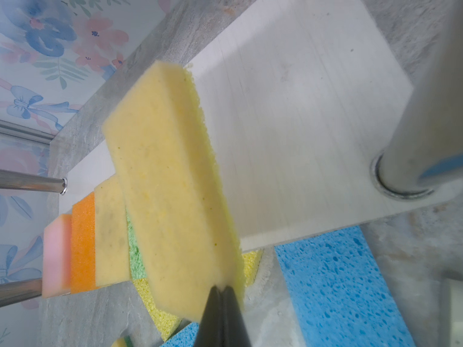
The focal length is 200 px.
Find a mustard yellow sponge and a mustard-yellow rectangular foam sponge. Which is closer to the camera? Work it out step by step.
Mustard yellow sponge: pixel (165, 327), depth ~ 26.5 cm
Mustard-yellow rectangular foam sponge: pixel (113, 265), depth ~ 23.0 cm
Compare the depths: 23.0 < 26.5
Closer: mustard-yellow rectangular foam sponge
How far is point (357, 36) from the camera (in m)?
0.14
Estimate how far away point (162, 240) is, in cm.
11.6
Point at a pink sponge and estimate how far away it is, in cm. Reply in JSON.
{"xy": [58, 231], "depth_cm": 30.5}
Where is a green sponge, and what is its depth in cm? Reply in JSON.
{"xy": [135, 267], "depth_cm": 21.0}
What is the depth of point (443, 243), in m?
0.15
